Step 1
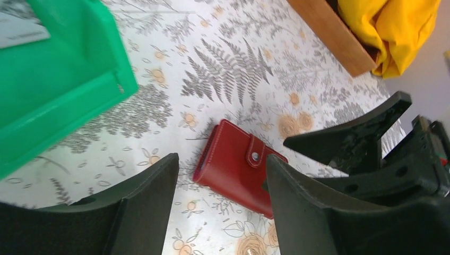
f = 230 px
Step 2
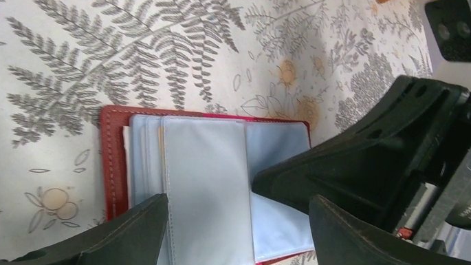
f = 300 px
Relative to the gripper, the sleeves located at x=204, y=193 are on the left.
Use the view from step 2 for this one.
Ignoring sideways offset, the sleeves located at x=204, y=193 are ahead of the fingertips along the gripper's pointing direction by 14 mm.
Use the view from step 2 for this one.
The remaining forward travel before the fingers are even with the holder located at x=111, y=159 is 14 mm.
